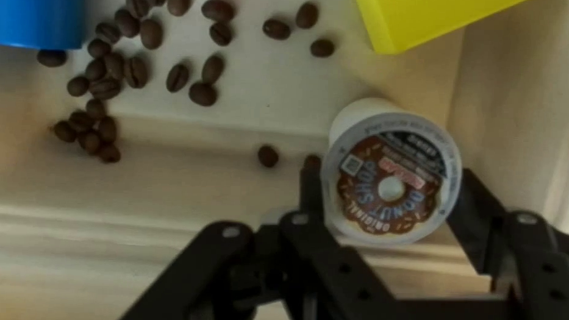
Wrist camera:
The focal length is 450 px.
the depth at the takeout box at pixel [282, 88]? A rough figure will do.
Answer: roughly 8 inches
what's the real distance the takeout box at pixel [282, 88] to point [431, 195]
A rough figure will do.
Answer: roughly 3 inches
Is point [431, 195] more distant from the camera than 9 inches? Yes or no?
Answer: no
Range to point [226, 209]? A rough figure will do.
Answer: roughly 7 inches
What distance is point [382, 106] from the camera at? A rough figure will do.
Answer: roughly 6 inches
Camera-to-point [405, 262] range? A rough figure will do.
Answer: roughly 7 inches
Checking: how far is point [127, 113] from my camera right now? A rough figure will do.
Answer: roughly 8 inches
